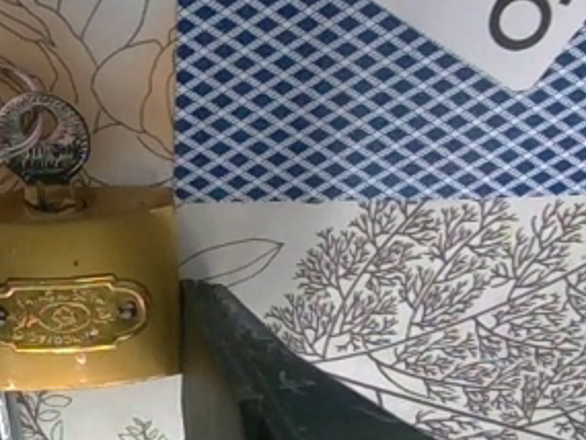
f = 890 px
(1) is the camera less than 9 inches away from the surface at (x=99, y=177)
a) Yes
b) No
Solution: a
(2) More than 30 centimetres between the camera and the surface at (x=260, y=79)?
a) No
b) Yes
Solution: a
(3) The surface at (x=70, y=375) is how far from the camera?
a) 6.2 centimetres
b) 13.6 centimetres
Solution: b
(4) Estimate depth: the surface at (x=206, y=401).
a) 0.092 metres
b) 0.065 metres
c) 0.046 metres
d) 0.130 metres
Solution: a
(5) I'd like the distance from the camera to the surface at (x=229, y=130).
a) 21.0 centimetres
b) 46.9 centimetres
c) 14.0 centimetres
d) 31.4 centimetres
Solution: c
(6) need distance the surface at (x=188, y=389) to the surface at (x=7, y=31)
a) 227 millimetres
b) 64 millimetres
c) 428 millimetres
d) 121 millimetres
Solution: b
